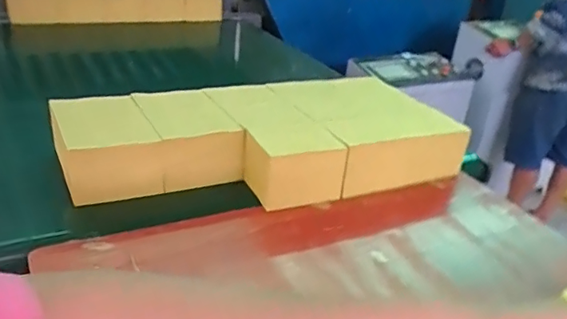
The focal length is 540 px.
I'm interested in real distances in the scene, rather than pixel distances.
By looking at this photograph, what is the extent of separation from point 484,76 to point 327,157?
168.1 cm

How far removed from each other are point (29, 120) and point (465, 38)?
6.434ft

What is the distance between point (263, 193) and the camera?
0.997 m

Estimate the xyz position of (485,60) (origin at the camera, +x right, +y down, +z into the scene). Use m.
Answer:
(0.913, -0.450, 2.448)

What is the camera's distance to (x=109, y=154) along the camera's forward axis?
0.911 metres

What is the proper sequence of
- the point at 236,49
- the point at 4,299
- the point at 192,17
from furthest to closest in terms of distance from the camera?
1. the point at 236,49
2. the point at 192,17
3. the point at 4,299

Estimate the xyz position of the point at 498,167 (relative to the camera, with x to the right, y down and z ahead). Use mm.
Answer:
(989, 39, 2484)

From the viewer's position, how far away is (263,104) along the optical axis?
1.180 meters

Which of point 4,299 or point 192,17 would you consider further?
point 192,17

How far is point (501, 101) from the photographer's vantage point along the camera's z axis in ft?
8.034

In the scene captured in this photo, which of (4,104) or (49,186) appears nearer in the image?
(49,186)

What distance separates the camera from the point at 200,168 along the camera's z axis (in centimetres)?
97.8

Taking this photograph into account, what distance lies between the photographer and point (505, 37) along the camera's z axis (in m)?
2.370

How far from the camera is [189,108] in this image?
1.120 metres

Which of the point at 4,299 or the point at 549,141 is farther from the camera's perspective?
the point at 549,141

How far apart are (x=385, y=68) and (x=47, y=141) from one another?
1.502 meters

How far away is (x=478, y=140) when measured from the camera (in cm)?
246.7

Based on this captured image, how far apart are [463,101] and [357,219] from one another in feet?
5.348

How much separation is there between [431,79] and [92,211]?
179.3 cm

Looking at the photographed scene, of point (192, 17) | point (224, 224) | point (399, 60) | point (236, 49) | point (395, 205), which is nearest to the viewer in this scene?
point (224, 224)

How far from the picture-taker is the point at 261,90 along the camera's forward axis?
121.8 centimetres

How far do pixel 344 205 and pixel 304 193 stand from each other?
0.080 meters

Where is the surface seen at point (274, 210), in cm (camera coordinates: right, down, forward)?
(-1.7, 9.5, 98.9)
